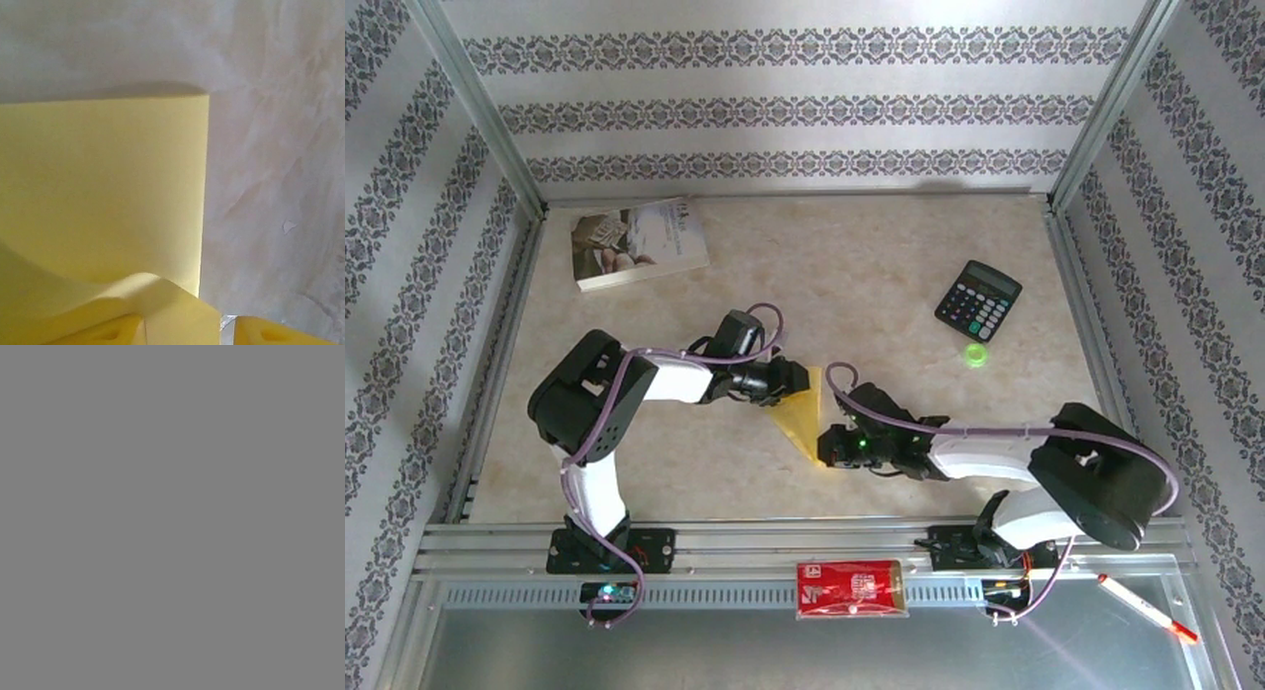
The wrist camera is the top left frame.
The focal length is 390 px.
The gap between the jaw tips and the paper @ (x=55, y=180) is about 5.0 cm.
